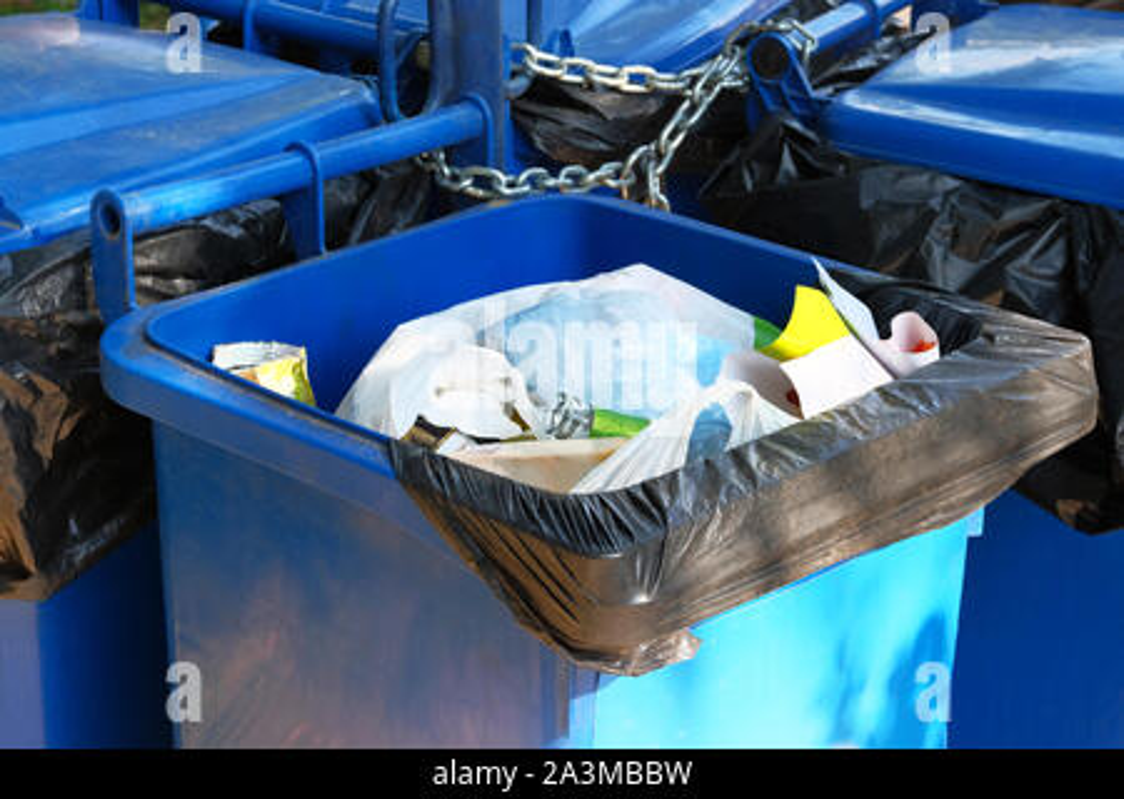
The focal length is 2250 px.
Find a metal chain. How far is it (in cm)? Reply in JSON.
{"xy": [623, 81], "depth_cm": 223.4}
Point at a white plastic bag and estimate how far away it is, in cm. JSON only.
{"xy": [558, 350], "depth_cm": 186.6}
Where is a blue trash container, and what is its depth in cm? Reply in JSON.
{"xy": [403, 602], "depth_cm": 164.4}
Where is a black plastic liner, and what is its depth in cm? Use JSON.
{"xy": [770, 490], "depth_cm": 155.1}
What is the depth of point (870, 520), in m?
1.61
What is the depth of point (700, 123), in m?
2.30
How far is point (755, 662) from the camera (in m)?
1.66
